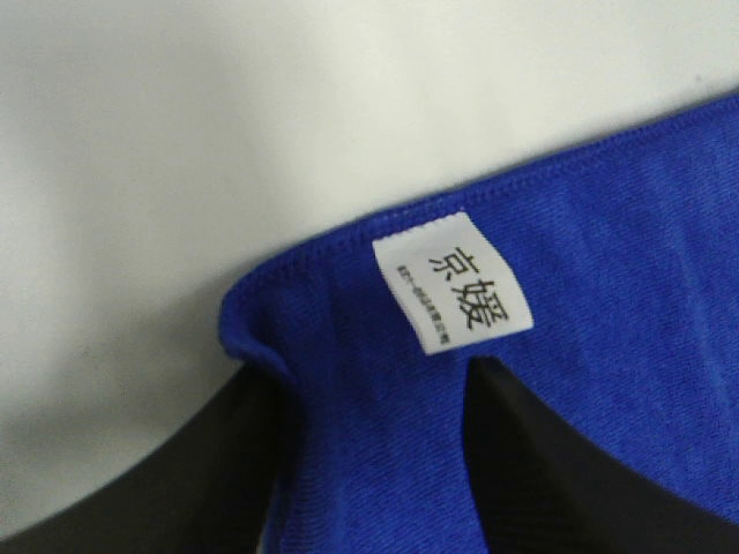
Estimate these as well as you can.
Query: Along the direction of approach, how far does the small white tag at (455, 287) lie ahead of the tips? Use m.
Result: Approx. 0.017 m
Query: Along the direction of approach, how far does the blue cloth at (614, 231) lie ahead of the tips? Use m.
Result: Approx. 0.043 m
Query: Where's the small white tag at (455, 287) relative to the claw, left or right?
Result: Right
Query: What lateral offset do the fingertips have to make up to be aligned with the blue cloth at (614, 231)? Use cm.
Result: Right 6.7 cm
